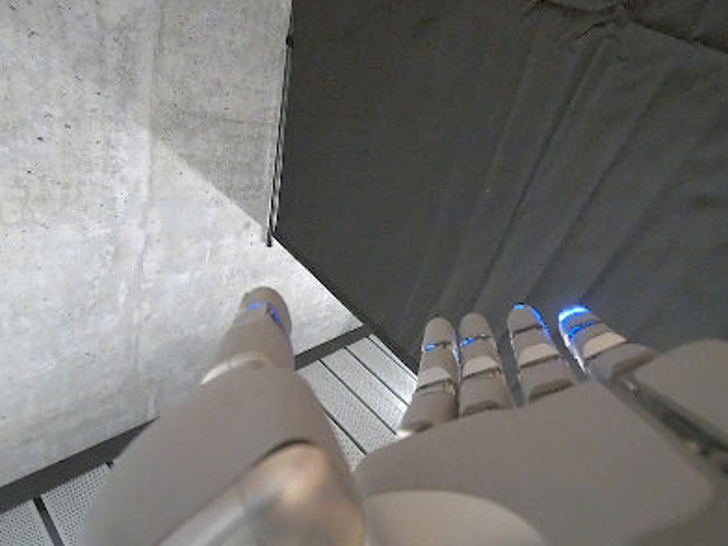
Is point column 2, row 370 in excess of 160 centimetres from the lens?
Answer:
no
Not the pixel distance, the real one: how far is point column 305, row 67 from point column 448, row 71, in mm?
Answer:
About 433 millimetres.
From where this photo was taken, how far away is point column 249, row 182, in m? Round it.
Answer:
About 1.27 metres.
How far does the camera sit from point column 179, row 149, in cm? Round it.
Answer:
It's about 106 centimetres away.
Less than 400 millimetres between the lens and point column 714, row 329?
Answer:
no
